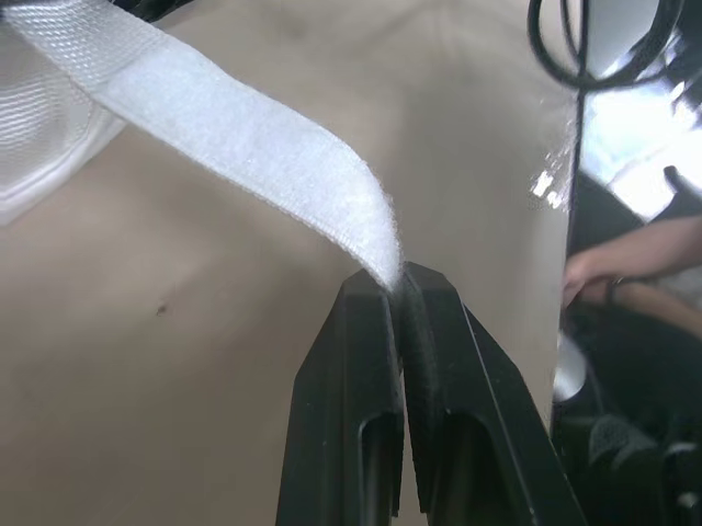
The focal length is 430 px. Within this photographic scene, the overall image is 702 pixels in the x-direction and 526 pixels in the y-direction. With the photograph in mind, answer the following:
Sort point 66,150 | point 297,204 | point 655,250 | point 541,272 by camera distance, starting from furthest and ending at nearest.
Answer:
point 655,250
point 541,272
point 66,150
point 297,204

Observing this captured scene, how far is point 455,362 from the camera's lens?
0.209 ft

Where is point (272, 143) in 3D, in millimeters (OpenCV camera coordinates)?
(-15, -22, 81)

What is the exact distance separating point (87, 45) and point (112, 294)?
6.2 cm

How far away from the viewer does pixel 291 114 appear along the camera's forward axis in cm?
8.6

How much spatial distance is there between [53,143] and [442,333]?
0.10m

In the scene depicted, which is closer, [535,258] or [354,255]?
[354,255]

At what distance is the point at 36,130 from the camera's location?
10.0cm

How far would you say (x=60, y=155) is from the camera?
0.11 metres

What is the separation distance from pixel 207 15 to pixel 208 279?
5.28 inches

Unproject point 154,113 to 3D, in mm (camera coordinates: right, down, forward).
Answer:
(-36, -27, 78)

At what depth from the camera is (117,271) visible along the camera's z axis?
117 millimetres

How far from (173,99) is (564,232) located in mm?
207

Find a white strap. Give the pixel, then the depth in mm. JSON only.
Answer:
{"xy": [231, 144], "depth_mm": 78}

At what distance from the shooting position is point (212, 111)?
8.1 centimetres

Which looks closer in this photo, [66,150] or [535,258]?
[66,150]

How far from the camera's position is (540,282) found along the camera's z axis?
7.76 inches

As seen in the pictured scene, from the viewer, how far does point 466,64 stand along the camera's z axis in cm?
27.7
